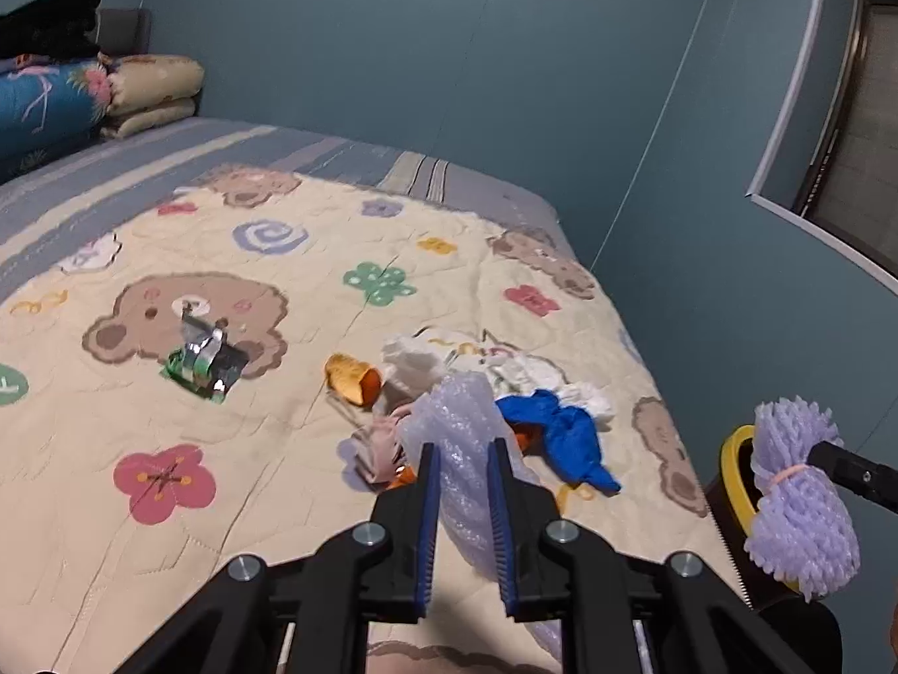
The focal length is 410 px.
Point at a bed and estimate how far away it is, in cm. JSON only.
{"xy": [131, 422], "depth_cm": 24.4}
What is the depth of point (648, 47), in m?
1.22
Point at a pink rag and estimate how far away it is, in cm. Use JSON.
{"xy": [376, 449], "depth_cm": 28.0}
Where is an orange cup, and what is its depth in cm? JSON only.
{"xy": [353, 376], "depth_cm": 35.9}
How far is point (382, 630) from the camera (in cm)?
19.7
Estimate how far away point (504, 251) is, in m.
0.70
